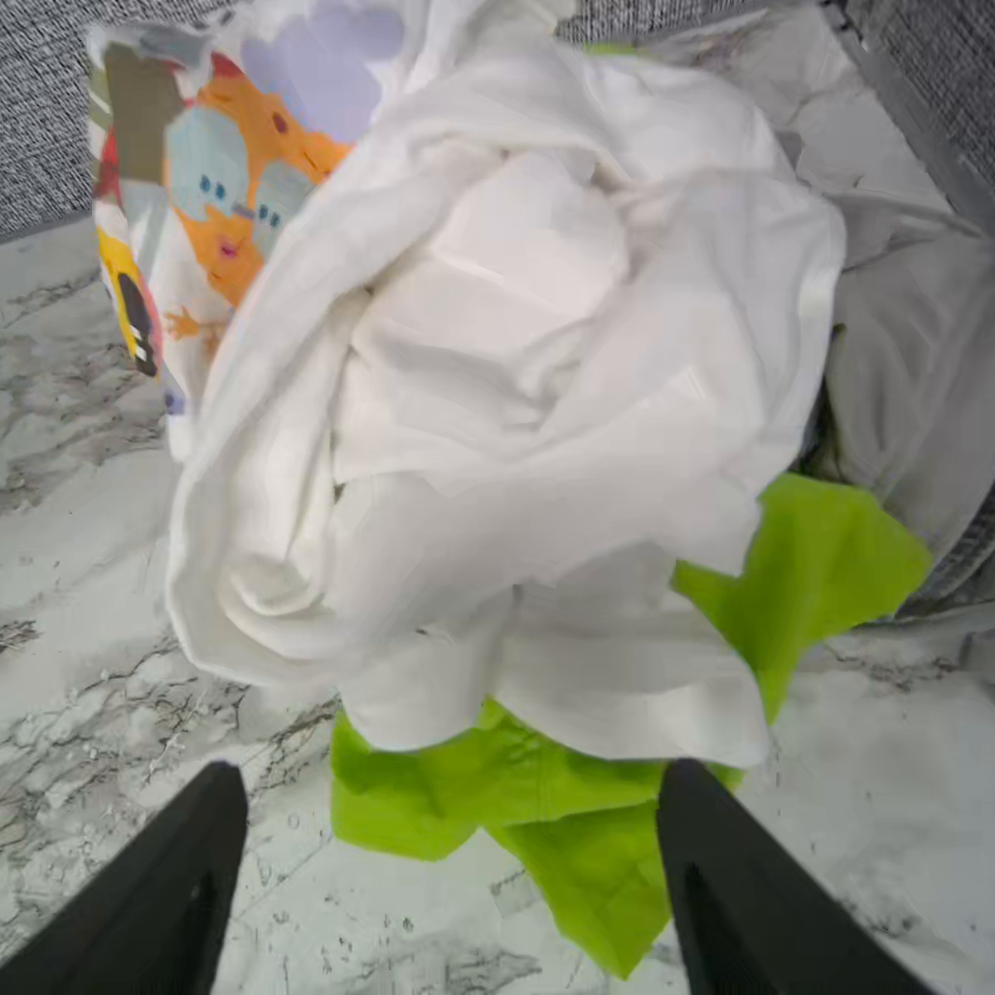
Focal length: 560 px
Going by the photo, to move the bright green garment at column 833, row 568 to where the cloth at column 512, row 378 is, would you go right or left?
(A) right (B) left
=> B
Does the cloth at column 512, row 378 need to move down or up in the image so that it reaches the bright green garment at column 833, row 568?
(A) up (B) down
=> B
